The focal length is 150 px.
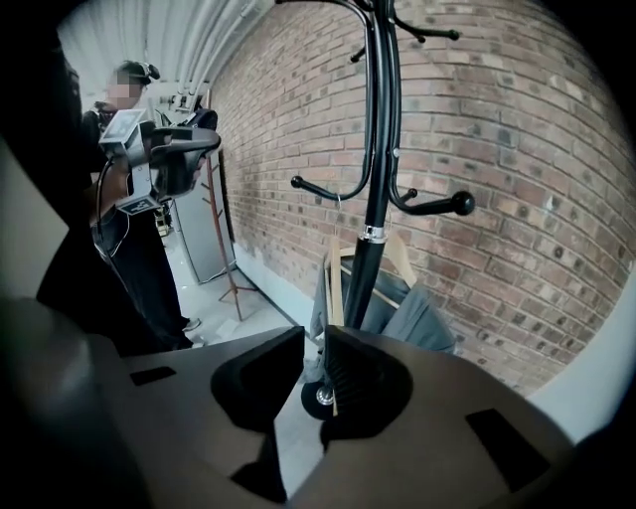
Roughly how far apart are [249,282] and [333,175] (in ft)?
4.841

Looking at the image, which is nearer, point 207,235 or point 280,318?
point 280,318

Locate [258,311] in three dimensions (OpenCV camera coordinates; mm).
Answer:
(-526, 523, 1235)

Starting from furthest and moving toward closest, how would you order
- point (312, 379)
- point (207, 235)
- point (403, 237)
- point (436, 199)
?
point (207, 235) → point (312, 379) → point (403, 237) → point (436, 199)

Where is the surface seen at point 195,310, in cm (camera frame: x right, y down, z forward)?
(-115.4, 54.4, 113.0)

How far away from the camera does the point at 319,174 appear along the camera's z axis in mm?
603

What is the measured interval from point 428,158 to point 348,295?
1.440 feet

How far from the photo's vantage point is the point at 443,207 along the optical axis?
0.116 meters

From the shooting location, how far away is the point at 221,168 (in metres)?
1.406

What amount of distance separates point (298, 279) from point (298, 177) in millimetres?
803

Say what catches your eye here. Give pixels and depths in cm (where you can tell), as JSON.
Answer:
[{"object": "black coat rack", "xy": [380, 150], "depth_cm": 17.8}, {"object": "pale wooden clothes hanger", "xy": [331, 284]}]

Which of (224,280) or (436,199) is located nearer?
(436,199)

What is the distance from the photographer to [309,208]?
2.324ft

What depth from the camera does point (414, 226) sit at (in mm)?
426

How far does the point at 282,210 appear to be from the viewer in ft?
2.808

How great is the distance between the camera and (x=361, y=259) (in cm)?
24.8

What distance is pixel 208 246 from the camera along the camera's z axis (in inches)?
56.54

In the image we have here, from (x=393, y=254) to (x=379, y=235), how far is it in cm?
8.6
